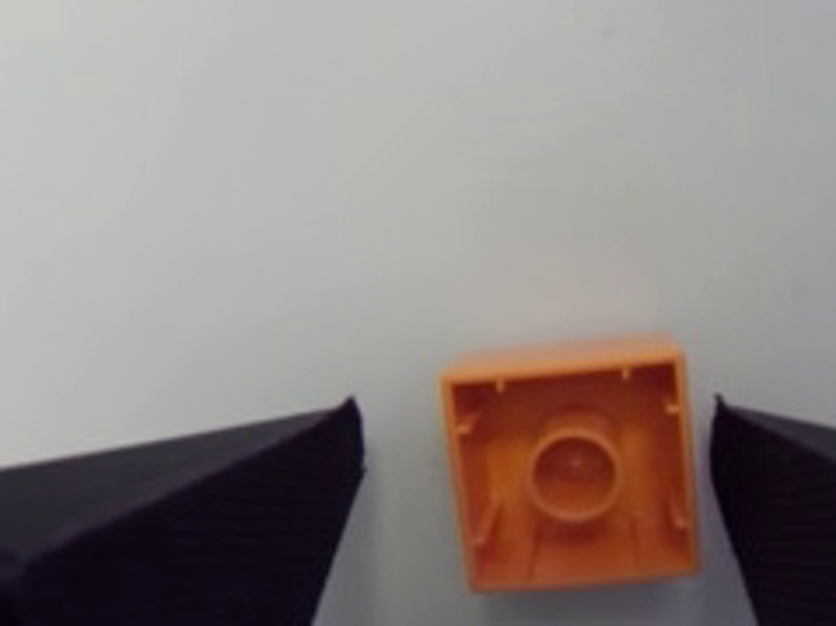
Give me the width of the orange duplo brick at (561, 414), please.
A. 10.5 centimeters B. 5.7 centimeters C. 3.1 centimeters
C
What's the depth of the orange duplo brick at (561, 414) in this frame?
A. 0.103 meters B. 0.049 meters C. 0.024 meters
A
